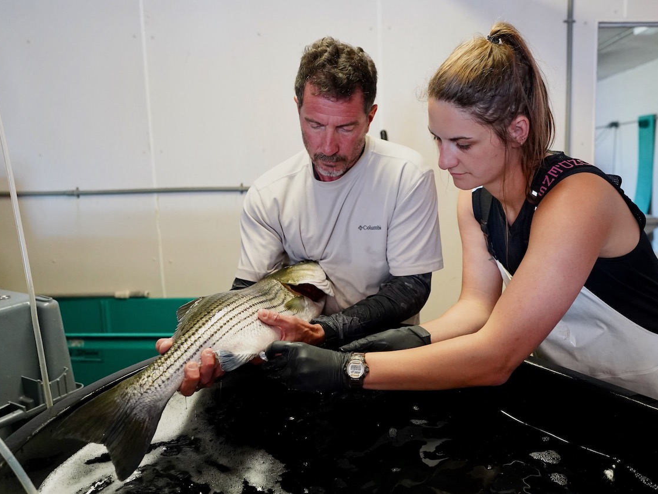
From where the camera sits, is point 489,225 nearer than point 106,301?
Yes

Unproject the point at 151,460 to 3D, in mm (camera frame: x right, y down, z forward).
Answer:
(-413, 500, 1238)

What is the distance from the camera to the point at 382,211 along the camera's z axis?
1.81 metres

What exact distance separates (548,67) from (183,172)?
83.0 inches

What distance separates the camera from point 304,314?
167 cm

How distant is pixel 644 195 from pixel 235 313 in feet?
16.4

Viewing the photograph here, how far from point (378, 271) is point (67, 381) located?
1.07 metres

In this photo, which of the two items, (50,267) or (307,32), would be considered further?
(50,267)

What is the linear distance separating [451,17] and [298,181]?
1476 millimetres

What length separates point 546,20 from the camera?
264 cm

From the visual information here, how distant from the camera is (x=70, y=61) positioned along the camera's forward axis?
9.97 feet

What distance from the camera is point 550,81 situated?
2668 mm

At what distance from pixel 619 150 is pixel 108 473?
602cm

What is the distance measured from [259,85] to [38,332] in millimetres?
1901

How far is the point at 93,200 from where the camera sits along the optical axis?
3199mm

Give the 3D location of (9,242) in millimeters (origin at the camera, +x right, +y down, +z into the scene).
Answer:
(-2003, -28, 3395)

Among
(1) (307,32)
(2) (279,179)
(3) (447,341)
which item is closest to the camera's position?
(3) (447,341)

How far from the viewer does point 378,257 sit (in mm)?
1854

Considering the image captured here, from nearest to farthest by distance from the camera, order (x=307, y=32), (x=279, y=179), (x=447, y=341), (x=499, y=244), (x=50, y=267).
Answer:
(x=447, y=341) < (x=499, y=244) < (x=279, y=179) < (x=307, y=32) < (x=50, y=267)

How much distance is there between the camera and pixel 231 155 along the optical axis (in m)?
2.99

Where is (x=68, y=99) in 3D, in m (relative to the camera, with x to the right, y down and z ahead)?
(-1.50, -0.85, 3.09)

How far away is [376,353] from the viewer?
1.27 metres

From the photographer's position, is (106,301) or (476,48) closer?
(476,48)
